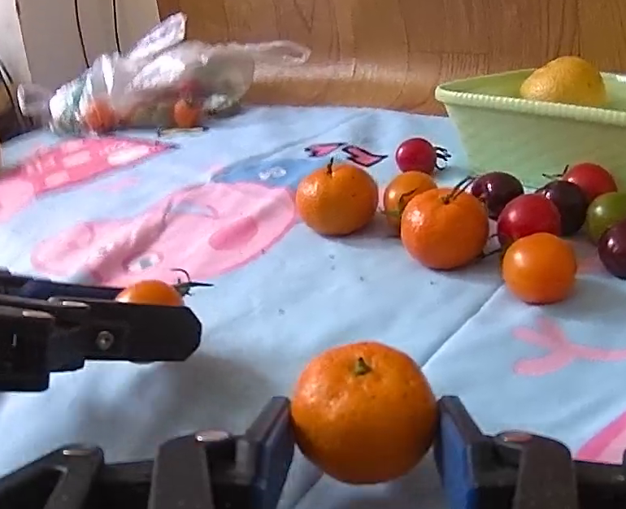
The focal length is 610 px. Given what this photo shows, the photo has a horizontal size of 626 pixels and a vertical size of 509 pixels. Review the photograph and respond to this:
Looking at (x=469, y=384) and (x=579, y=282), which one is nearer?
(x=469, y=384)

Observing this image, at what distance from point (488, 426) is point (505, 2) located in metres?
0.44

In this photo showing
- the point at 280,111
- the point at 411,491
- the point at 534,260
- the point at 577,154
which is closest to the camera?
the point at 411,491

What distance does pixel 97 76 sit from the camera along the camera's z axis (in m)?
0.64

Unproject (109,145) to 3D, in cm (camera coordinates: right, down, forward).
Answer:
(-20.9, -11.2, 59.0)

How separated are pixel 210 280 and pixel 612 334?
0.18 meters

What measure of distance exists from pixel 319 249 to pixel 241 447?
0.20 meters

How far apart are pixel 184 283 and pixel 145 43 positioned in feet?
1.55

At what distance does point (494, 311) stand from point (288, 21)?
541 mm

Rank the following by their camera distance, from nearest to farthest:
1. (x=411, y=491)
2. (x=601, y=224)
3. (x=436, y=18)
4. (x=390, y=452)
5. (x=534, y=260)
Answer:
1. (x=390, y=452)
2. (x=411, y=491)
3. (x=534, y=260)
4. (x=601, y=224)
5. (x=436, y=18)

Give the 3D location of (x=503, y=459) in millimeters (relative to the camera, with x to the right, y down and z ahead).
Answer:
(33, 36, 99)

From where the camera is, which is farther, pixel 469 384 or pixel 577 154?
pixel 577 154

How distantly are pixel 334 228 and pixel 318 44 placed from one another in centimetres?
41.3

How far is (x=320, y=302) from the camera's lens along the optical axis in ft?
0.84

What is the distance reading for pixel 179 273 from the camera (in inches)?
11.83

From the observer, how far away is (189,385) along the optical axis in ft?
0.71

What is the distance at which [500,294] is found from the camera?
0.24 metres

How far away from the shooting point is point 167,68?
1.989ft

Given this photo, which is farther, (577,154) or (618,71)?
(618,71)

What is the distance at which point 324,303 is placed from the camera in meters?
0.26

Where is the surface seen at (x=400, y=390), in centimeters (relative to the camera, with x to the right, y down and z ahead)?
(1.9, 3.1, 13.3)

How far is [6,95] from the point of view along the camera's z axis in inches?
31.80

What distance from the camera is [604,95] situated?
15.30 inches
